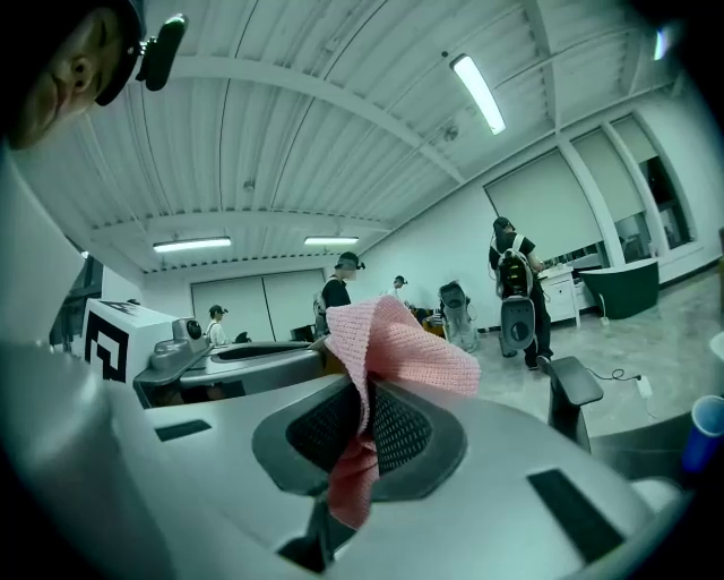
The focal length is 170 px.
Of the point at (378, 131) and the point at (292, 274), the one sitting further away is the point at (292, 274).
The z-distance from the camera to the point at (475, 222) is 8.9 feet.
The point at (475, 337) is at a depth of 7.9 feet.
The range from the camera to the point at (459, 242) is 9.8 feet.
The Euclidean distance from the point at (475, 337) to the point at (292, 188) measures 11.5 feet.
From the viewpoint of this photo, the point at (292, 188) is 6.7 feet away.
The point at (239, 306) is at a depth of 11.6 feet.
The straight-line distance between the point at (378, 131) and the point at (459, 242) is 7.9 feet.
